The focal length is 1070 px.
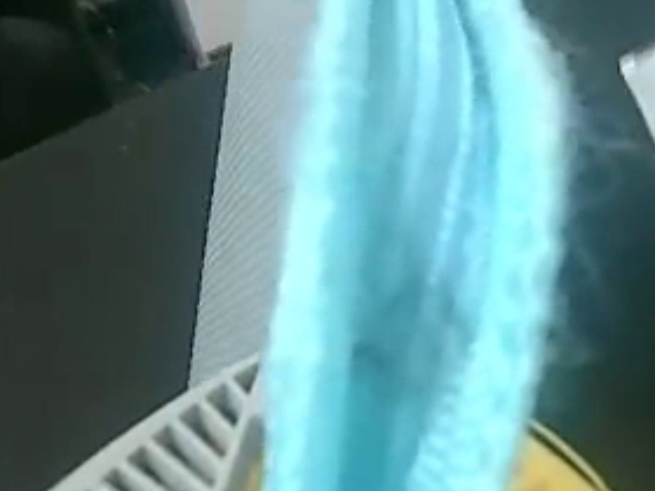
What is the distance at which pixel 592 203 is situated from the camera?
317 mm

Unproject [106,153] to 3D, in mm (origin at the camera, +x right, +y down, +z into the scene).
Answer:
(-78, -33, 386)

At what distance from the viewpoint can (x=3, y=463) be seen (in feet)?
1.000

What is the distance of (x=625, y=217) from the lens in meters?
0.311

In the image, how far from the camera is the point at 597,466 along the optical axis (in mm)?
261

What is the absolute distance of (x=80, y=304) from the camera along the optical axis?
0.338m

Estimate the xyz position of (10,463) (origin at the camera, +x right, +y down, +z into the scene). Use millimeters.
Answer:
(-86, 59, 304)

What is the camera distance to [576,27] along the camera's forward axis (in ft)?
1.227

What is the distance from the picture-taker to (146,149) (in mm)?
382

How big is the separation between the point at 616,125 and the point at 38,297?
191 mm

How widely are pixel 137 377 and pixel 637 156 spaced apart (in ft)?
0.539

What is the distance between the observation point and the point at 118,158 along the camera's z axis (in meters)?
0.382

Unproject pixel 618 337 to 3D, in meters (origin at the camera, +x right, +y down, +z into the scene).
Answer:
(0.078, 0.025, 0.284)

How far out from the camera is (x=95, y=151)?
0.387 meters
